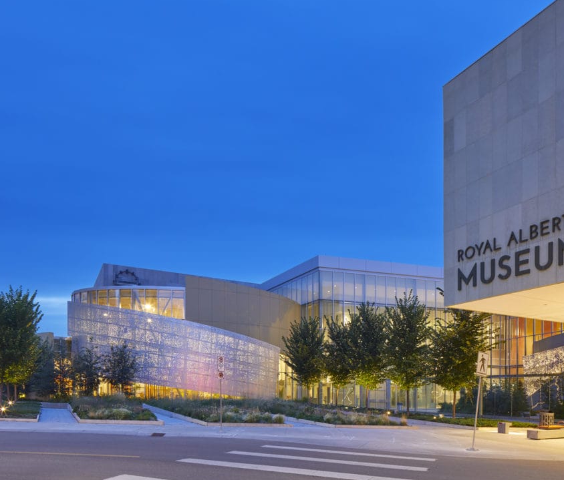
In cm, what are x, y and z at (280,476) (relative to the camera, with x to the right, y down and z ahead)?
(-3, 499, 1358)

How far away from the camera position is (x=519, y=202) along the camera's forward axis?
72.0 feet

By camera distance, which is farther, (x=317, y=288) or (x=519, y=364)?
(x=317, y=288)

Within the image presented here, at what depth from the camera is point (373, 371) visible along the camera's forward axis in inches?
1555

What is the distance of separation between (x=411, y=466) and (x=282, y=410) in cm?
1919

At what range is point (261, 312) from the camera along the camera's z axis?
194 ft

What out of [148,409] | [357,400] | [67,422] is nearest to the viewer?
[67,422]

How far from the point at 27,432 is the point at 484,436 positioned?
17450mm

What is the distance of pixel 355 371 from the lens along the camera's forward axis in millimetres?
39945

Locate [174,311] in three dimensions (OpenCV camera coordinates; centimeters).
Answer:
(-927, 616, 5534)

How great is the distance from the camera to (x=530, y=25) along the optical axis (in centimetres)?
2236

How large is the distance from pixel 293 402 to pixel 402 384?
7.52 metres

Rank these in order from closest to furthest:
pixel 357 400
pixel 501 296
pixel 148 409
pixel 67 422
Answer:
pixel 501 296 < pixel 67 422 < pixel 148 409 < pixel 357 400

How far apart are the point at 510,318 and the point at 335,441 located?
33795mm

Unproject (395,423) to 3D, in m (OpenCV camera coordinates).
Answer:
(5.41, 8.78, 30.59)

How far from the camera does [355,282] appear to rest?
197ft

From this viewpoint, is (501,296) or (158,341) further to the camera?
(158,341)

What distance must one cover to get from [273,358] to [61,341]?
1779 cm

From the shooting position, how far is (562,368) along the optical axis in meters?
34.1

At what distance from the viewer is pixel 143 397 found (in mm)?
48579

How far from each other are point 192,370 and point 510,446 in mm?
31857

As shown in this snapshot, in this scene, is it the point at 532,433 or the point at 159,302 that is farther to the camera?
the point at 159,302

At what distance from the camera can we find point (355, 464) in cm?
1583
